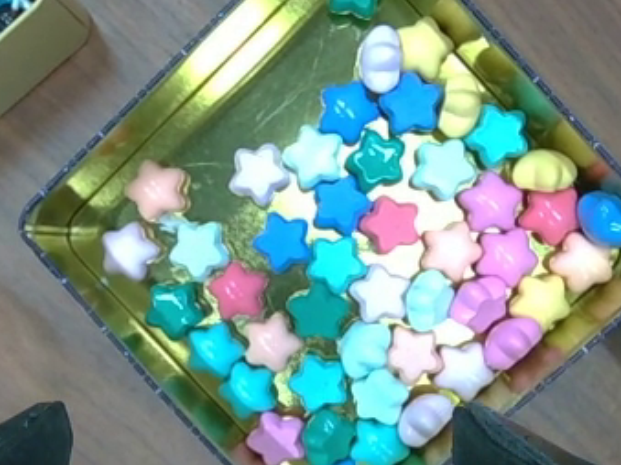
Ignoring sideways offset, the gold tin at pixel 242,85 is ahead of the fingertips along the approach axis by 180 mm.
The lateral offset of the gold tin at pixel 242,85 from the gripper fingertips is 7 mm to the left.
